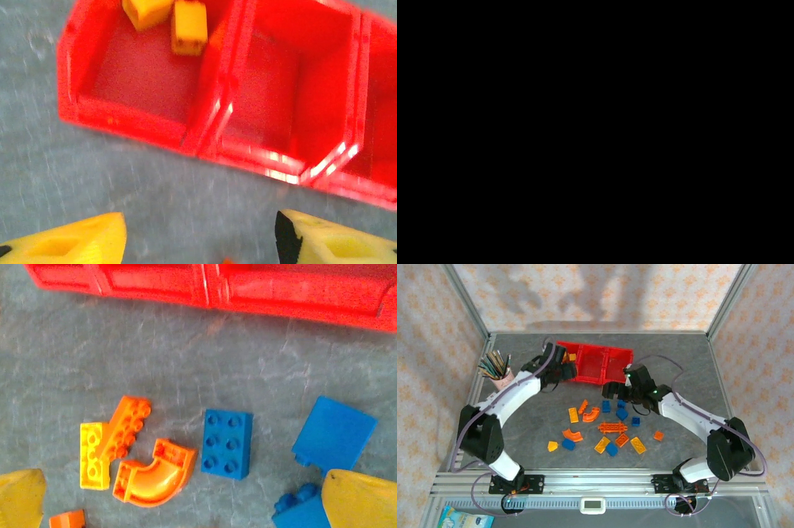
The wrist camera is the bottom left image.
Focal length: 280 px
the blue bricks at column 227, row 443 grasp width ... 3.5 cm.
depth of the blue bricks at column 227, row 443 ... 19.8 cm.
